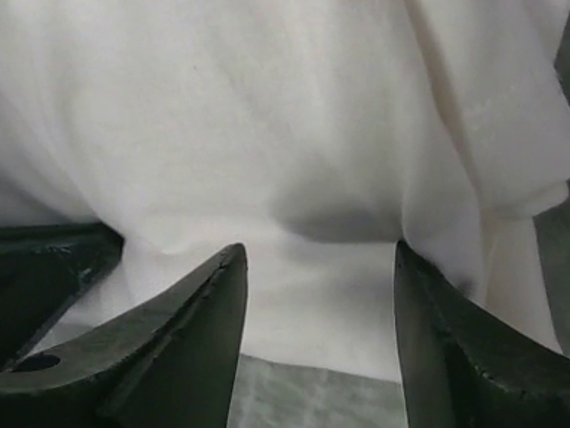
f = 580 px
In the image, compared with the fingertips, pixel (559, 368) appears lower.
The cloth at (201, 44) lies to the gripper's left.
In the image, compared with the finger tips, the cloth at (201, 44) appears higher.
